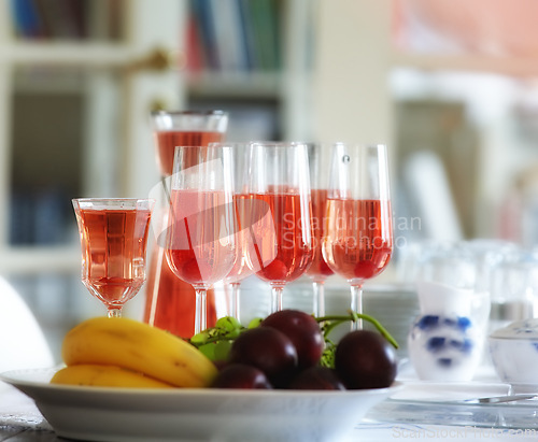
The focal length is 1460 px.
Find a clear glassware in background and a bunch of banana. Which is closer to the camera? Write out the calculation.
Clear glassware in background: pixel (159, 276), depth ~ 156.9 cm
Bunch of banana: pixel (130, 356), depth ~ 115.2 cm
Compare the depths: 115.2 < 156.9
Closer to the camera: bunch of banana
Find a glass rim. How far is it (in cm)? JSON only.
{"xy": [114, 201], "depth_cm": 133.9}
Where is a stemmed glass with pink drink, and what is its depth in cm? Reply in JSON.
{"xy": [200, 222], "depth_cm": 132.3}
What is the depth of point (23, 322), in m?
1.61
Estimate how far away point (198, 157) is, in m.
1.30
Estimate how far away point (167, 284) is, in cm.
156.2
